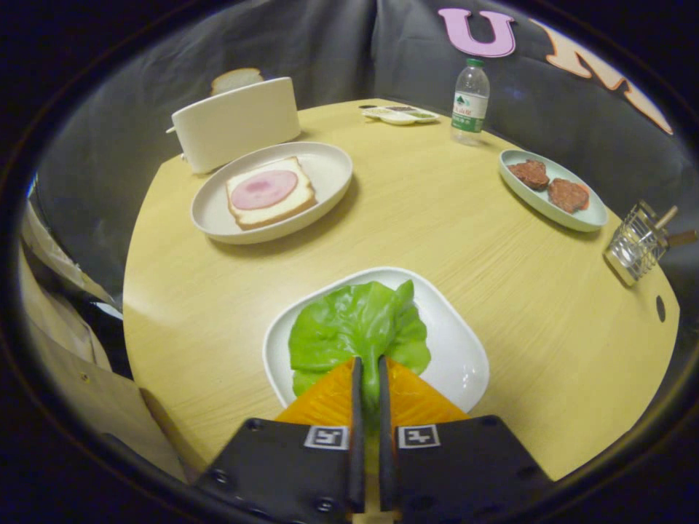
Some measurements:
depth reading for the white tray @ (463, 349) (cm) ... 15.0
the spot at (381, 100) distance to camera (cm) ... 63.2
lens-to-spot at (377, 170) distance (cm) ... 30.8
range offset the bread @ (270, 193) behind the spot at (287, 354) (cm) ... 9.0
range the bread @ (270, 193) to the spot at (526, 388) (cm) ... 32.8
